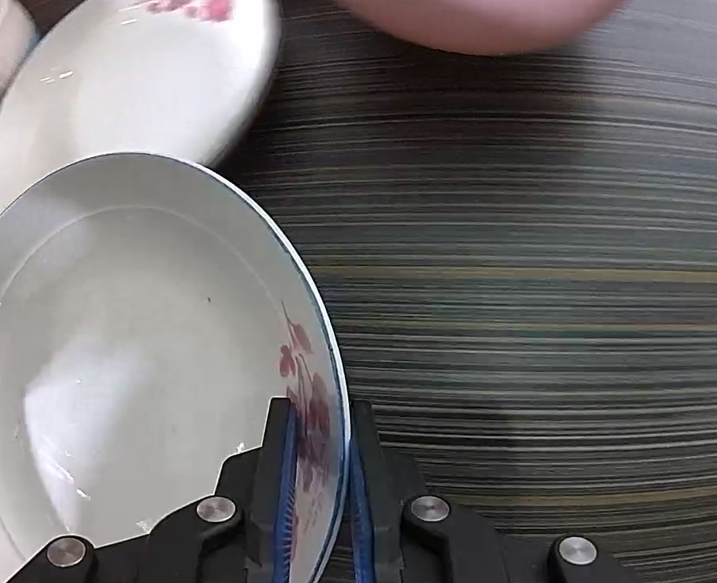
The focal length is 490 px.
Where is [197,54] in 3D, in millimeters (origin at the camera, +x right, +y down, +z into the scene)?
(-75, -114, 205)

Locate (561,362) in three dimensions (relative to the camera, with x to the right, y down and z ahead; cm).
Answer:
(6.7, 2.3, 15.1)

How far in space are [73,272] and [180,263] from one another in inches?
1.94

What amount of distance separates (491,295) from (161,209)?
113 mm

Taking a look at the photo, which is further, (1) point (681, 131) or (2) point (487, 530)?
(1) point (681, 131)

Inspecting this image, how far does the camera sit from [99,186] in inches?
5.90

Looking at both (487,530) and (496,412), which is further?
(496,412)

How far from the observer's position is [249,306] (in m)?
0.15

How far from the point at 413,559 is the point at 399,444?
83 mm

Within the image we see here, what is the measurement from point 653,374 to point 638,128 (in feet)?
0.31

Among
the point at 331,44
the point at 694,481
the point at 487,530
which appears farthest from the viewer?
the point at 331,44

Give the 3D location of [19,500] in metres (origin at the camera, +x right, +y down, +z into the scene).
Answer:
(-0.129, 0.082, 0.144)

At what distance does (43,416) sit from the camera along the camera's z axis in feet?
0.52

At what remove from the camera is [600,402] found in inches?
5.71

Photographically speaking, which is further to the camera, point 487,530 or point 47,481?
point 47,481

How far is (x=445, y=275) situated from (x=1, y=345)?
0.18 meters

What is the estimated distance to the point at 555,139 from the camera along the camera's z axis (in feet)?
0.56

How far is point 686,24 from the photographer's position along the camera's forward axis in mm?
171

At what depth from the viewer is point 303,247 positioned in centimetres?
17.7

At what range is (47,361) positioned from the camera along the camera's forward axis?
0.530 ft

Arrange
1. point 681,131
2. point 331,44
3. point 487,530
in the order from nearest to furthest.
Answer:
point 487,530 < point 681,131 < point 331,44

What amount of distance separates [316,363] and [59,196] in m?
0.12

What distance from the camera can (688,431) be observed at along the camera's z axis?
135 millimetres
